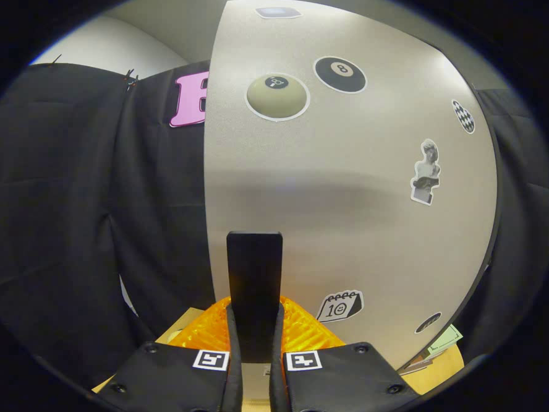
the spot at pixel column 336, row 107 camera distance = 11cm
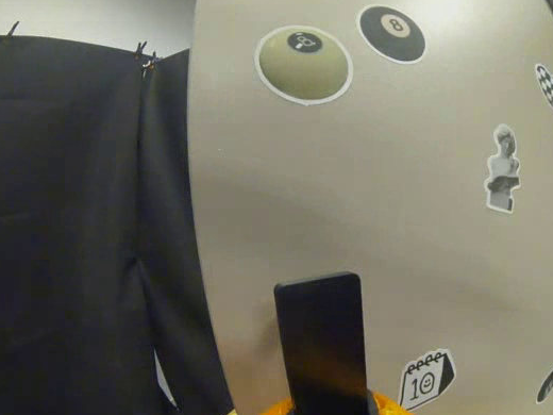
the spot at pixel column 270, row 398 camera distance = 12cm
